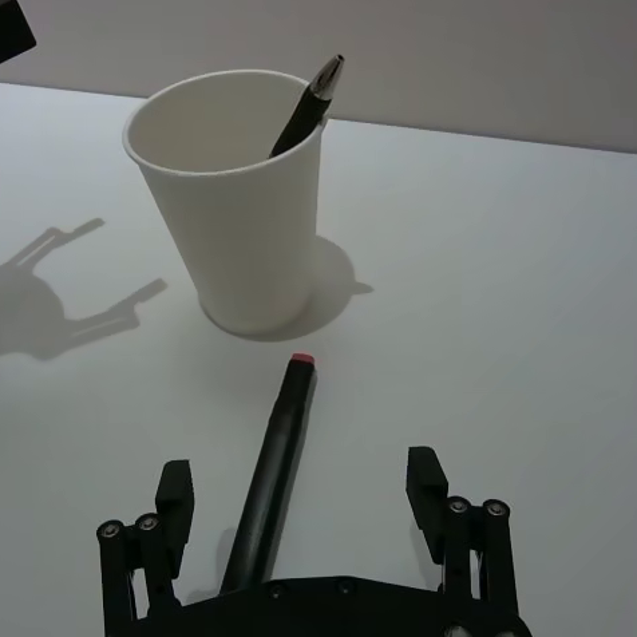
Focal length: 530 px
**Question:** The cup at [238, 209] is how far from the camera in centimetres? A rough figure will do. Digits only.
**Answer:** 22

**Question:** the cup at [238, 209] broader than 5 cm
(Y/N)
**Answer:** Y

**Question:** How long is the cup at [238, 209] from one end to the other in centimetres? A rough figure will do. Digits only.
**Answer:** 13

